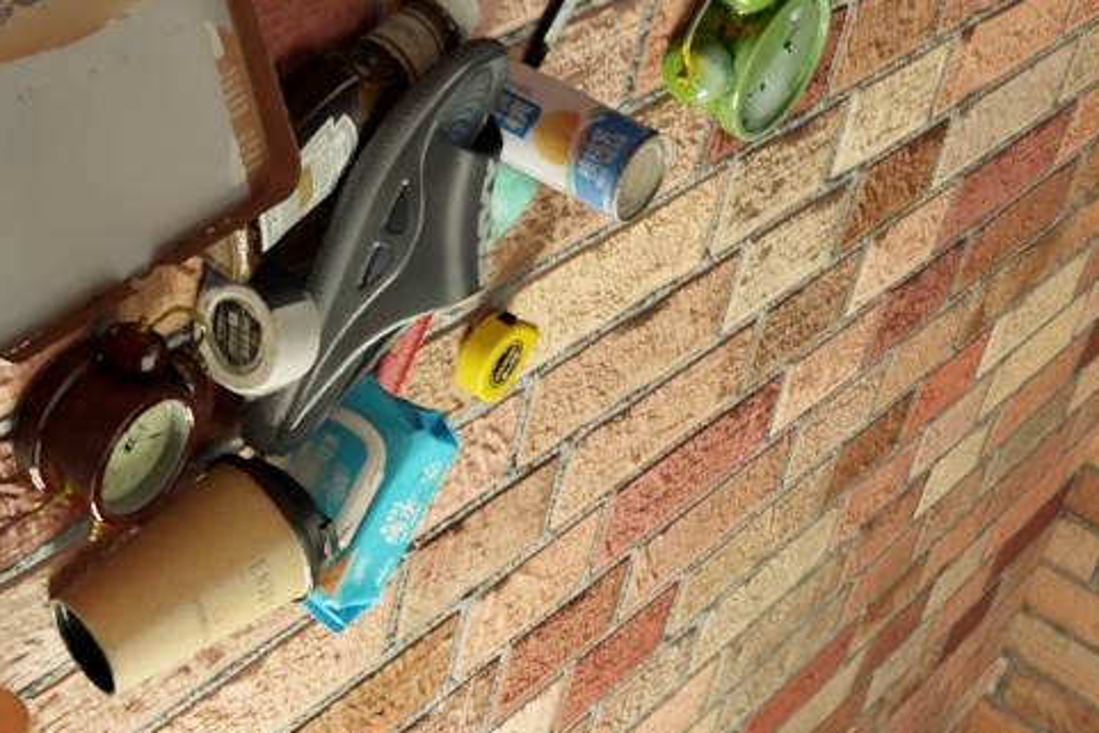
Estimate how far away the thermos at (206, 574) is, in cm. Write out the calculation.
Opposite edges: (62, 636), (314, 503)
Physical size parallel to the image plane ≈ 15.3 cm
Apparent size = √((314 − 62)² + (636 − 503)²) = 285 px
Focal length ≈ 2100 px
Depth = focal length × physical size / apparent size = 2100 × 15.3 / 285 = 112.7 cm
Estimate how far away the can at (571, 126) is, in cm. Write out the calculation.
Opposite edges: (494, 105), (659, 188)
Physical size parallel to the image plane ≈ 10.0 cm
Apparent size = √((659 − 494)² + (188 − 105)²) = 185 px
Depth = focal length × physical size / apparent size = 2100 × 10.0 / 185 = 113.5 cm
